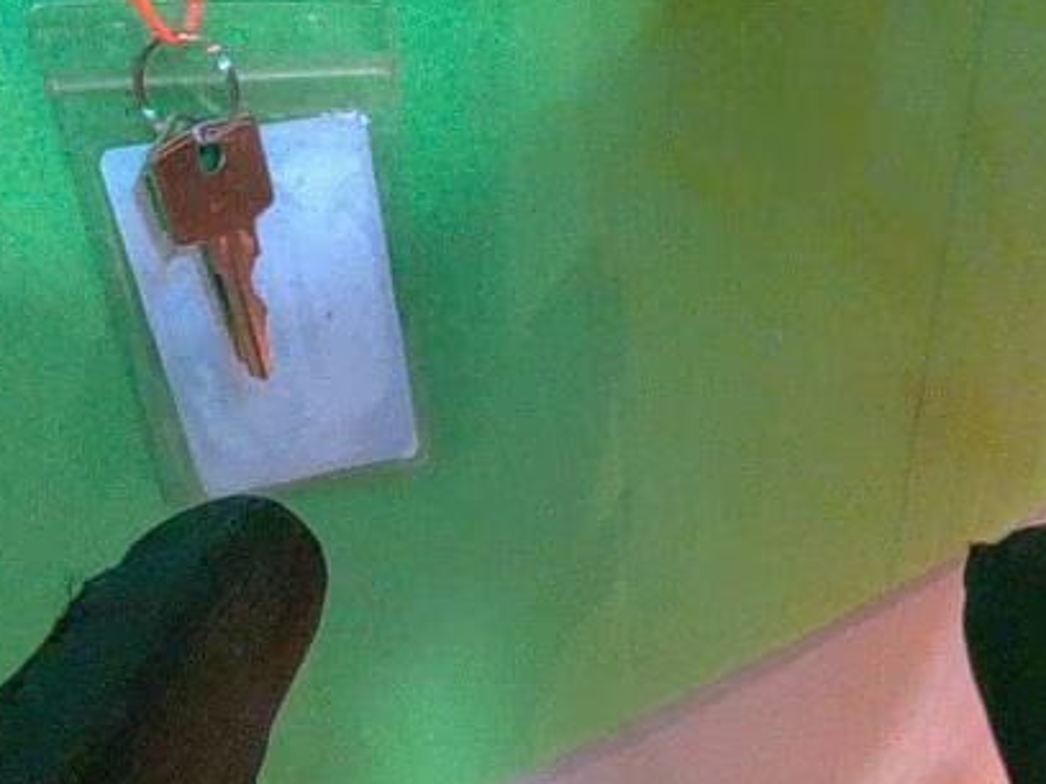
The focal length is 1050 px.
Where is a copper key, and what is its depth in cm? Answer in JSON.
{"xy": [214, 185], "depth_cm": 18.7}
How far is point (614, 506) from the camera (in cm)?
28.7
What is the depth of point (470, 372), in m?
0.241
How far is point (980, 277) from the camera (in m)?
0.314
